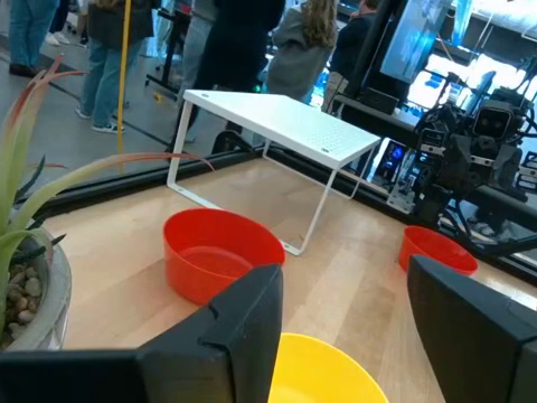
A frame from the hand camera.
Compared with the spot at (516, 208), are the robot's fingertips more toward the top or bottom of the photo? Bottom.
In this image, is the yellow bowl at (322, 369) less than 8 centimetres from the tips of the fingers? No.
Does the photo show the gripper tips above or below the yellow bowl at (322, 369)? Above.
